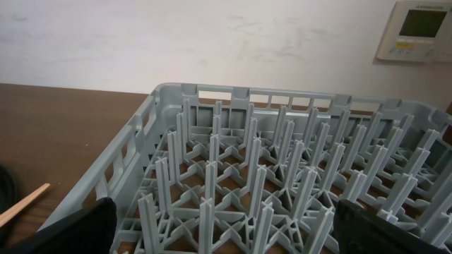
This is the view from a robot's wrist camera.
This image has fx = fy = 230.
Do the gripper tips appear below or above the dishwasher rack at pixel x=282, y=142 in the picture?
Below

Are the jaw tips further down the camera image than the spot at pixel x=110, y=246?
No

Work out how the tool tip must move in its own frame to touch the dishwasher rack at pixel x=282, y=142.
Right by 9.1 cm / down by 10.2 cm / forward by 24.7 cm

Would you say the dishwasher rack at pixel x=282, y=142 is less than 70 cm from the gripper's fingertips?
Yes

